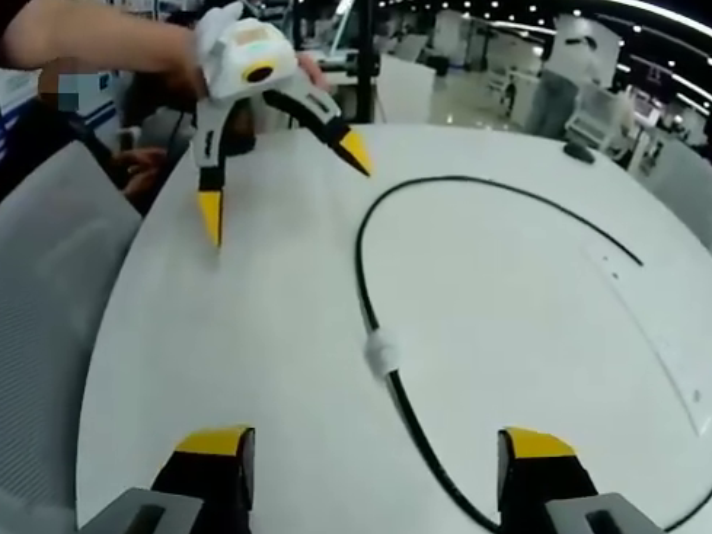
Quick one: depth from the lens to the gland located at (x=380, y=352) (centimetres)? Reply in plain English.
The gland located at (x=380, y=352) is at a depth of 22.7 cm.

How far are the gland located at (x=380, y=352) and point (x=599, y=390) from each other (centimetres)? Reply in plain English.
The vector from the gland located at (x=380, y=352) to point (x=599, y=390) has a length of 20.3 cm.

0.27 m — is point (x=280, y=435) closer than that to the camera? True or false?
True.

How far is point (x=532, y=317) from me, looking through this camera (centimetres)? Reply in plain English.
From where the picture was taken, point (x=532, y=317) is about 25.5 cm away.

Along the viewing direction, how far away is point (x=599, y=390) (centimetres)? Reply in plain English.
From the viewpoint of this photo, point (x=599, y=390) is 19.3 cm away.

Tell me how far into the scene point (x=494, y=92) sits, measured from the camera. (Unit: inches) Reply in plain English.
In this image, the depth of point (x=494, y=92) is roughly 158.4 in.

